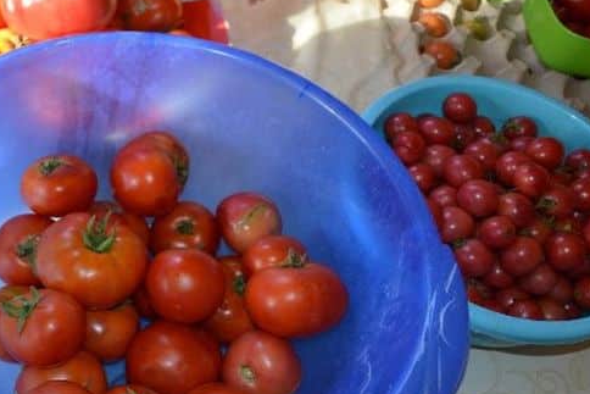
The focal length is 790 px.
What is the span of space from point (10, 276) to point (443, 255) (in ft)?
1.14

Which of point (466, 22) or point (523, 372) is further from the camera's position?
point (466, 22)

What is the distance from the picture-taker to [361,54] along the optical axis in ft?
3.53

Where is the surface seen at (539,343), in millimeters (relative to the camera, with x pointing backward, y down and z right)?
(-773, 142, 238)

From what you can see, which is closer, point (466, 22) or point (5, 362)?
point (5, 362)

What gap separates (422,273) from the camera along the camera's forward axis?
2.00ft

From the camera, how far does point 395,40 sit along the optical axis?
110cm

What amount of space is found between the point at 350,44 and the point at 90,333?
0.61 meters

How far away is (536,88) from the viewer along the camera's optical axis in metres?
1.13

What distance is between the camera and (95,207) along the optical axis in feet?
2.29

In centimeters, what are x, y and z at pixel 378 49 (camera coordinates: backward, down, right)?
(-108, -20, 11)

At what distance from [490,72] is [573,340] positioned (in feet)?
1.53

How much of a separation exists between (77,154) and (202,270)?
7.7 inches

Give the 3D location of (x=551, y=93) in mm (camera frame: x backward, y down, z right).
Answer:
(-1120, -147, 363)

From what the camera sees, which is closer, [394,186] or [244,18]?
[394,186]

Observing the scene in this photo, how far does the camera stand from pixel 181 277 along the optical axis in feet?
2.01

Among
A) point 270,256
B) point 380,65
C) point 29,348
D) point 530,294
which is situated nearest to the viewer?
point 29,348

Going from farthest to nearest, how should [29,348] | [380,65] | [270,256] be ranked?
[380,65]
[270,256]
[29,348]

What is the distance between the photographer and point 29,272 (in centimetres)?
63

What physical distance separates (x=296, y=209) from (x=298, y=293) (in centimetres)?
15

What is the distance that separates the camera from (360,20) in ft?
3.63

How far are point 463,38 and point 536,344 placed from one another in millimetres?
487

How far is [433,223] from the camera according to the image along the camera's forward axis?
2.06 ft
